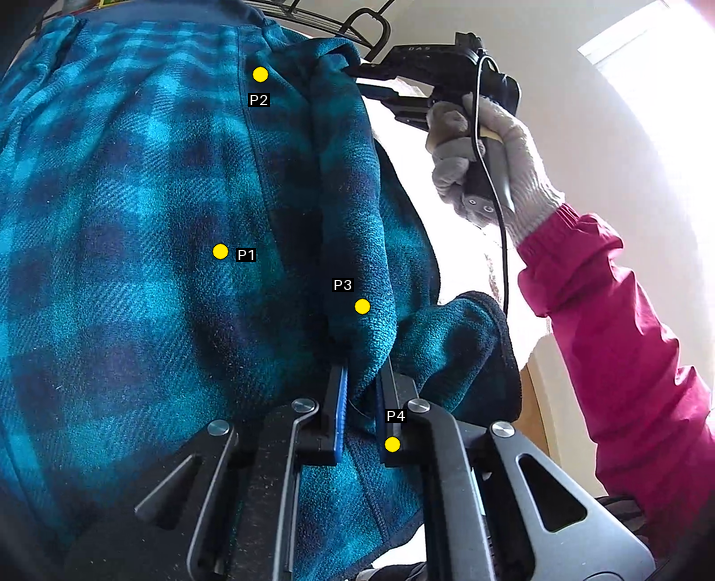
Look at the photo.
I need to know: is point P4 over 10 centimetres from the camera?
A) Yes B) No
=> B)
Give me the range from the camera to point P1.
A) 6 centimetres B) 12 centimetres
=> B)
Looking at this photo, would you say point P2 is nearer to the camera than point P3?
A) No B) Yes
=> A)
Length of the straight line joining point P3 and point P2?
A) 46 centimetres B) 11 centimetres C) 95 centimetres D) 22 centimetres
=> D)
